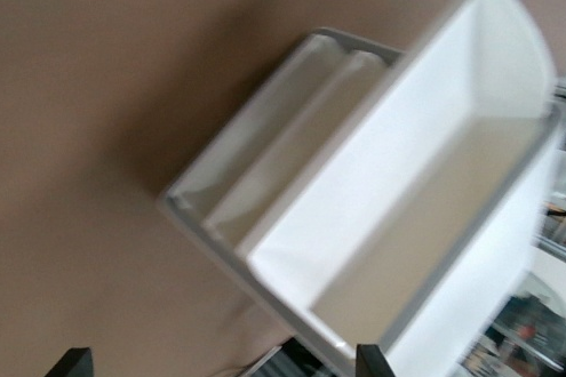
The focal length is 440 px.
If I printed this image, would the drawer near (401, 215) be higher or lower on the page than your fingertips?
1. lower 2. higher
2. higher
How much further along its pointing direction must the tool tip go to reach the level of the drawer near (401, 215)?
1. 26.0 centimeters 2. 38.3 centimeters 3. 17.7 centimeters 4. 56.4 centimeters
1. 26.0 centimeters
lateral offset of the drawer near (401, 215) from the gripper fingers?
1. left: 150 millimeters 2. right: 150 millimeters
2. right: 150 millimeters
